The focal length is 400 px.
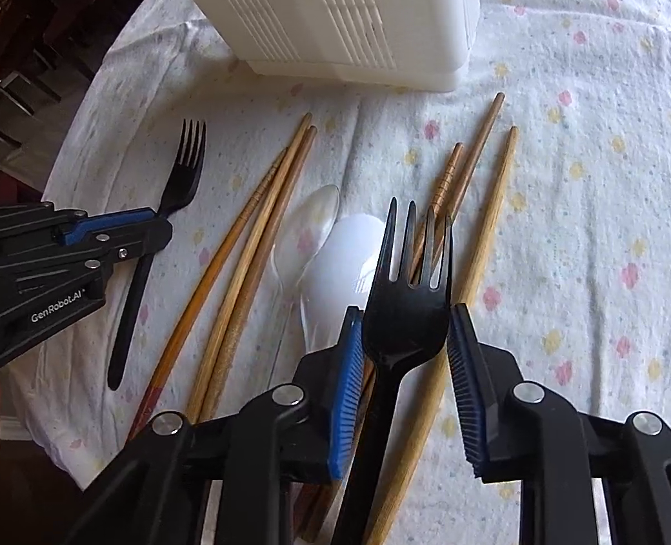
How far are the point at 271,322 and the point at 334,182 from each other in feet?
0.237

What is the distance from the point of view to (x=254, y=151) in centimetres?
20.7

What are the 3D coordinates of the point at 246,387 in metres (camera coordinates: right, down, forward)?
(-0.043, 0.054, 0.180)

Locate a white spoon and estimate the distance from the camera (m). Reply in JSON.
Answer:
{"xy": [340, 264], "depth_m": 0.170}

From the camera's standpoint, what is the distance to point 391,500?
143 millimetres

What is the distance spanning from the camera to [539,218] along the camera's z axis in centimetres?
14.8

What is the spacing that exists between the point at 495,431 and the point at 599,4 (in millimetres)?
235

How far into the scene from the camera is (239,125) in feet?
0.706

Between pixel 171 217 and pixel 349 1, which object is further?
pixel 171 217

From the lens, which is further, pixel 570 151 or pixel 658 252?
pixel 570 151

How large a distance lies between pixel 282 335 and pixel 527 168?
13.1 cm

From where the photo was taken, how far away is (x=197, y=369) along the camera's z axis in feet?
0.628

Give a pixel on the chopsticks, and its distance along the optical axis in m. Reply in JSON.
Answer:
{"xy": [492, 211], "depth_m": 0.153}

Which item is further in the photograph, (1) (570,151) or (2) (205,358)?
(2) (205,358)

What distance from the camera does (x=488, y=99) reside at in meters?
0.167

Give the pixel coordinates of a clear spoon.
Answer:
[308, 225]

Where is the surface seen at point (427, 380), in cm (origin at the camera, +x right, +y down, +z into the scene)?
(3.5, 4.3, 15.2)

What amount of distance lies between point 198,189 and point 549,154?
186 millimetres

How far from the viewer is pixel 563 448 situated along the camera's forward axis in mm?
59

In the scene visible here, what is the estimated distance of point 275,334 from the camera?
0.180 meters
